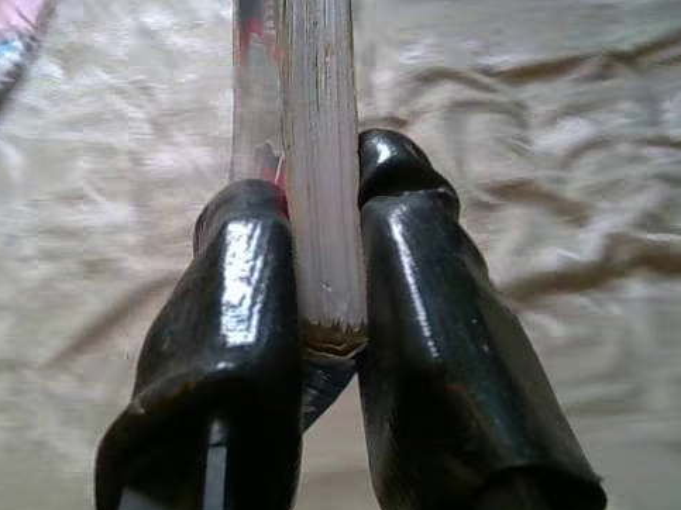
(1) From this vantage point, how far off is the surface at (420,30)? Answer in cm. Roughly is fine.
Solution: 75 centimeters.
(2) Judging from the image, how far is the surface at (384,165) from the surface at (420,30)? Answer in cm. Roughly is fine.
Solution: 74 centimeters.
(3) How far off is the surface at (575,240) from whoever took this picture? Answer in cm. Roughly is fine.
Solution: 50 centimeters.
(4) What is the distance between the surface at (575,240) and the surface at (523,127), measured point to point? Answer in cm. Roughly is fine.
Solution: 17 centimeters.
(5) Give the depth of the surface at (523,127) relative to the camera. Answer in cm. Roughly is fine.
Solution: 61 centimeters.
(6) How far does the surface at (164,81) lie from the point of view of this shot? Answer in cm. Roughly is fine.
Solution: 72 centimeters.
